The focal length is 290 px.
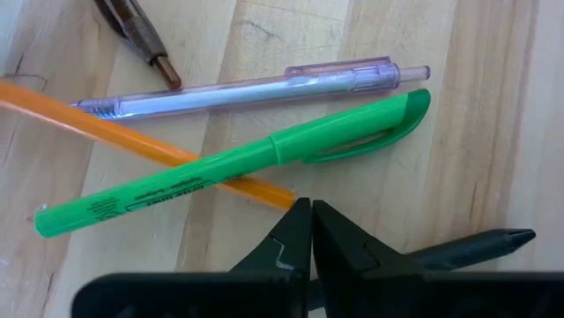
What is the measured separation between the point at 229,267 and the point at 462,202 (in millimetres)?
102

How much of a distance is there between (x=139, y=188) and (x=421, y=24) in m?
0.13

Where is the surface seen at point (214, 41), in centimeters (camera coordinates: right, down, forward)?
(-3.0, -5.2, 12.3)

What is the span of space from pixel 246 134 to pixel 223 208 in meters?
0.03

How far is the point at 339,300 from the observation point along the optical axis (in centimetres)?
7.0

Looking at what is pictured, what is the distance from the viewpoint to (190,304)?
0.04 metres

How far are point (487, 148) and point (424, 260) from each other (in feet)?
0.18

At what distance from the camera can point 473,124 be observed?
0.12 m

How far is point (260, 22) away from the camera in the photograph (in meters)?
0.12

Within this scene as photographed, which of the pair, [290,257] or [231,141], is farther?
[231,141]

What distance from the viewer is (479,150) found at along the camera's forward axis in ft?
0.39

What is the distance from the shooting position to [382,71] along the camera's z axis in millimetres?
115

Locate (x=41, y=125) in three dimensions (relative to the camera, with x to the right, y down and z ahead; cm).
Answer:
(-10.6, -1.6, 12.3)

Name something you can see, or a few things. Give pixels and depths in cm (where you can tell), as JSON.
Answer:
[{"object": "clear purple pen", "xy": [247, 88]}, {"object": "green marker", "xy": [239, 159], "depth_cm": 10.7}]

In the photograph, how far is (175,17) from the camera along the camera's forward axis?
124mm

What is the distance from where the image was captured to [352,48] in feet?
0.40

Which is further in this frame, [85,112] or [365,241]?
[85,112]

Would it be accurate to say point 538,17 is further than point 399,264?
Yes
